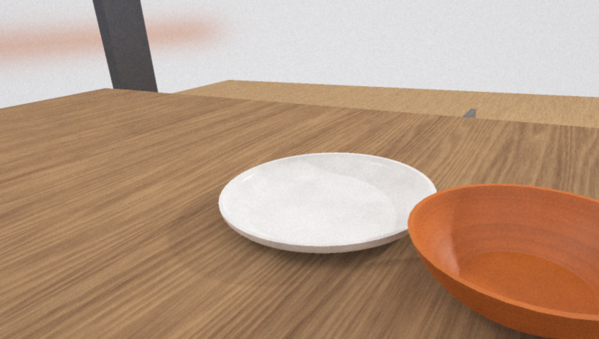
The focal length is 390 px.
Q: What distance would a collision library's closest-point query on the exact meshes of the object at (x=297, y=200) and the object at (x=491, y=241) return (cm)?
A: 1.3 centimetres
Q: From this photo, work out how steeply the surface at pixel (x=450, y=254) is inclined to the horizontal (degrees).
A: 40°
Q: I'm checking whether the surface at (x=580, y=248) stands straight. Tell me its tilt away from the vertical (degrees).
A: 46°
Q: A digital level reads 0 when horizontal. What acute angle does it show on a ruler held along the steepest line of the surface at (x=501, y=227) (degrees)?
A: 45°
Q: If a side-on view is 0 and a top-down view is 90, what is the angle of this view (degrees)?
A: 22°
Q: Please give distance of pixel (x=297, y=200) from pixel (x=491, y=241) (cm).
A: 14.6 centimetres
